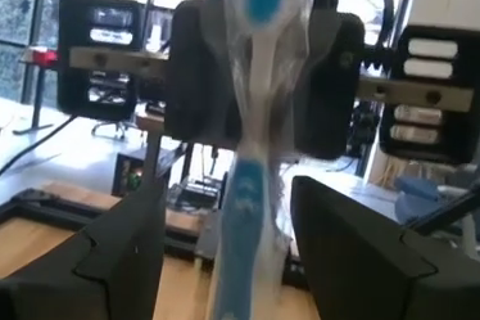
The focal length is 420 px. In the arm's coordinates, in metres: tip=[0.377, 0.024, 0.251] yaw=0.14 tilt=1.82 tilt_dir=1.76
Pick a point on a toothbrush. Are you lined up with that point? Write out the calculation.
Toothbrush: at (236, 298)
Going straight down, the gripper lands at: (220, 255)
Error right in the picture ≈ 0.007 m
Error up in the picture ≈ -0.003 m
Picture right, in the arm's axes = (cos(yaw), sin(yaw)) = (cos(0.14), sin(0.14)) = (0.990, 0.140)
Picture up, in the arm's axes = (-sin(yaw), cos(yaw)) = (-0.140, 0.990)
Move = error right * picture right + error up * picture up = 0.007 * (0.990, 0.140) + (-0.003) * (-0.140, 0.990) = (0.007, -0.002) m
Goal = tip + move = (0.377, 0.024) + (0.007, -0.002) = (0.384, 0.022) m
Distance to move = sqrt(0.007^2 + (-0.002)^2) = 0.007 m
Lined up (within 0.02 m)? 0.007 < 0.02, so yes
